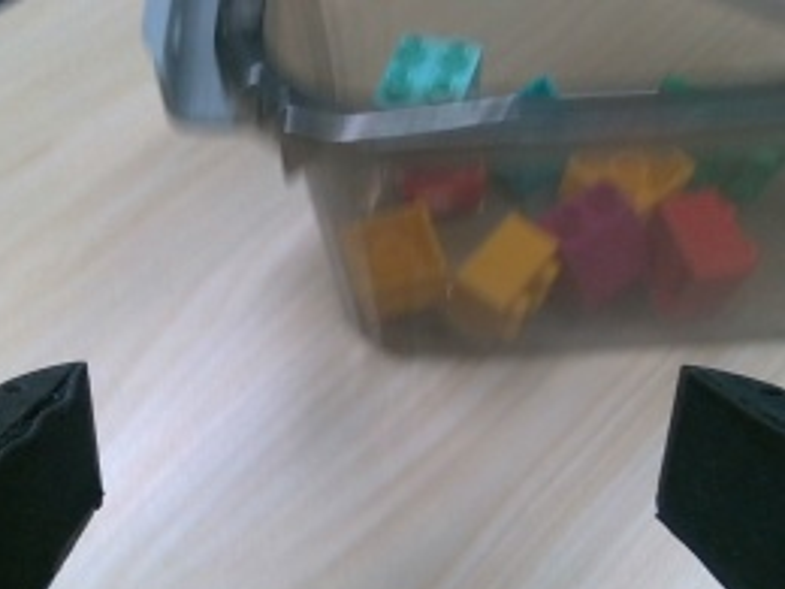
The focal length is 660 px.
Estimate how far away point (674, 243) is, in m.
0.161
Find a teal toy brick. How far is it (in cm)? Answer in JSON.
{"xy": [433, 67], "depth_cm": 25.2}
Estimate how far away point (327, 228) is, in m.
0.174
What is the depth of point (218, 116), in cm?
15.9
